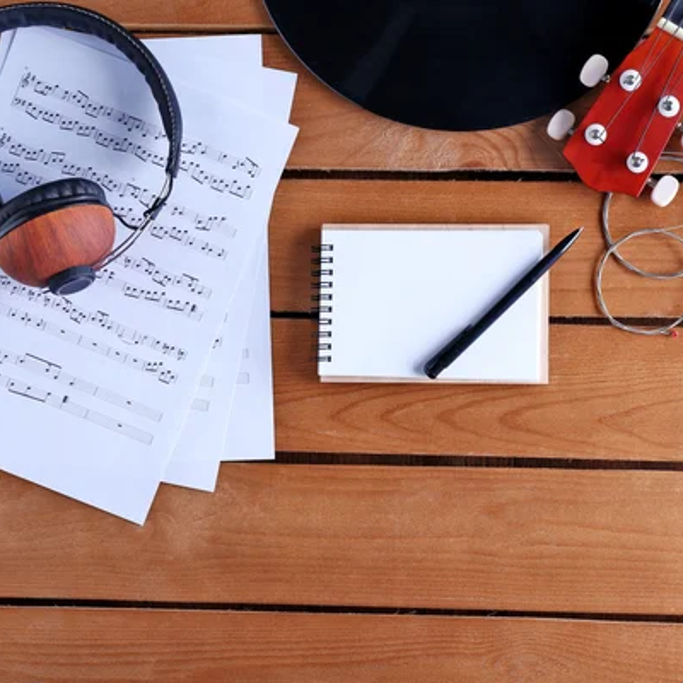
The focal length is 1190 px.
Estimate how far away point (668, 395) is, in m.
0.820
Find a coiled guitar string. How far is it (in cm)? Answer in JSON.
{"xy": [668, 234], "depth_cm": 81.9}
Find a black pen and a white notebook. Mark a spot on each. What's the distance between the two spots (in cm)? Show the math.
Black pen: at (496, 309), depth: about 80.0 cm
White notebook: at (429, 303), depth: about 81.4 cm
Difference in the image plane: about 4.5 cm
Depth difference = 81.4 - 80.0 = 1.4 cm
Distance = sqrt(difference in the image plane^2 + depth difference^2) = sqrt(4.5^2 + 1.4^2) = 4.7 cm
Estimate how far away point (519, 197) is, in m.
0.823
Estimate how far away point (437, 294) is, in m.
0.814
